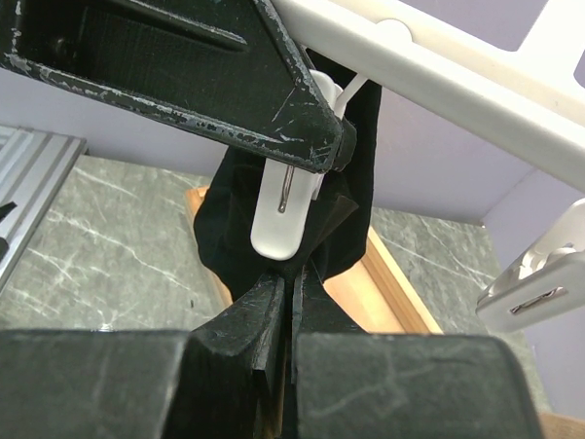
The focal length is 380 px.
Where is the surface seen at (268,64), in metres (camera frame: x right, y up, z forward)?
(-0.006, 0.039, 0.095)

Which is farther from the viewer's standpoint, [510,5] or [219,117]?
[510,5]

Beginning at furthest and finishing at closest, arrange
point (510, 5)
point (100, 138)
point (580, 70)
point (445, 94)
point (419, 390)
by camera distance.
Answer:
1. point (100, 138)
2. point (580, 70)
3. point (510, 5)
4. point (445, 94)
5. point (419, 390)

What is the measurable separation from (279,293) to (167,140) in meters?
0.554

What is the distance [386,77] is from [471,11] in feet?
1.470

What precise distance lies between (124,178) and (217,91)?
1.762ft

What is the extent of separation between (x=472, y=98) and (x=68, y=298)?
1.625ft

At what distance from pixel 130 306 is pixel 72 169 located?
243mm

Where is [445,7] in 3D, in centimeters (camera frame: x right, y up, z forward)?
(17.9, 24.9, 43.7)

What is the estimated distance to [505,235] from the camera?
66.5cm

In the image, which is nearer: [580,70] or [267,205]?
[267,205]

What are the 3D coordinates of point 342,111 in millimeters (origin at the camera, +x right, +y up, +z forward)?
(14, 31, 108)

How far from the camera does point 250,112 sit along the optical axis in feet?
0.321

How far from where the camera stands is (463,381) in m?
0.031

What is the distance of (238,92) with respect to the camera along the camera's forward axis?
0.320 feet

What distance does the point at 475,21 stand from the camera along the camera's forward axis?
449 millimetres

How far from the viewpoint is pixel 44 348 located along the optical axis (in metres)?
0.034

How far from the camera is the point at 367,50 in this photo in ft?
0.300

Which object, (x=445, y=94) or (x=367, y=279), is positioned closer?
(x=445, y=94)

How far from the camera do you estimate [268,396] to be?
0.213 feet

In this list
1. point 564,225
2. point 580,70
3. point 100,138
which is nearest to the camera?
point 564,225

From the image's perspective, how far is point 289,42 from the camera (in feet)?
0.307

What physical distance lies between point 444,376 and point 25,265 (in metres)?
0.553
